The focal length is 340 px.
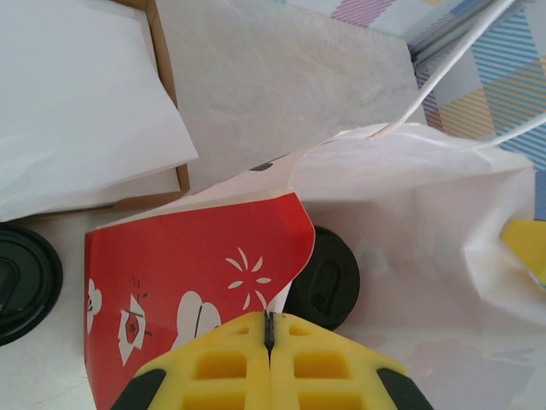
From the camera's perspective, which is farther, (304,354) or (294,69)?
(294,69)

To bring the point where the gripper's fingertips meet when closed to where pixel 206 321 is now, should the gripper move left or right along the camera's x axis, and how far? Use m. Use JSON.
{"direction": "left", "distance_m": 0.026}

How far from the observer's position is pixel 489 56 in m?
0.59

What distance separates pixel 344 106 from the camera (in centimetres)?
51.7

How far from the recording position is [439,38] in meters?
0.64

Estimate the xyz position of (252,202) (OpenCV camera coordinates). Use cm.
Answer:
(-0.6, -0.1, 11.6)

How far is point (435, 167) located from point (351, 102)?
0.35m

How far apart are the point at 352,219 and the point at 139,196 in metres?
0.19

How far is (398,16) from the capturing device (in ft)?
1.90

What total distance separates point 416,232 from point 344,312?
3.34 inches

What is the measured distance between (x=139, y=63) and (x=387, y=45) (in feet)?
1.56

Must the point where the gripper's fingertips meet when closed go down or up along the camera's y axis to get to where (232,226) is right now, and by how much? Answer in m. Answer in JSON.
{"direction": "up", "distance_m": 0.028}

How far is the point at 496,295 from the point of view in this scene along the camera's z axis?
211 mm

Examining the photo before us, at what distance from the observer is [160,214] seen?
158 millimetres

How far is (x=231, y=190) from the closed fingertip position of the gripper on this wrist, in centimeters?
5.9

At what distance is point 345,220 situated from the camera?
0.30 m

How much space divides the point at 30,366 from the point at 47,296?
0.06 meters

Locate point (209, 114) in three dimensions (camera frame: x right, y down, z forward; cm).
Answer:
(-7.0, -10.9, 39.7)

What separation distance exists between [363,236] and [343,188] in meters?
0.07

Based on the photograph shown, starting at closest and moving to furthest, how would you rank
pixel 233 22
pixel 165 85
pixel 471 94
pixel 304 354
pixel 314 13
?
pixel 304 354, pixel 165 85, pixel 233 22, pixel 314 13, pixel 471 94

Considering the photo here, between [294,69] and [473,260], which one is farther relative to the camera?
[294,69]

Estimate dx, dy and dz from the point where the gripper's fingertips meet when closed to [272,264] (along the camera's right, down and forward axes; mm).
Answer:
(1, -16, 17)

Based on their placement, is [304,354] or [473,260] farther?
[473,260]

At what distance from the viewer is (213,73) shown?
1.352 feet

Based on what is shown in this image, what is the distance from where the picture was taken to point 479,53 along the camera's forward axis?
60.8 cm

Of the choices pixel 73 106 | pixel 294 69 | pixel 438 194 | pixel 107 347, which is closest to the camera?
pixel 107 347

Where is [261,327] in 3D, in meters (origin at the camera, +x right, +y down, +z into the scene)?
(-0.002, 0.029, 0.081)
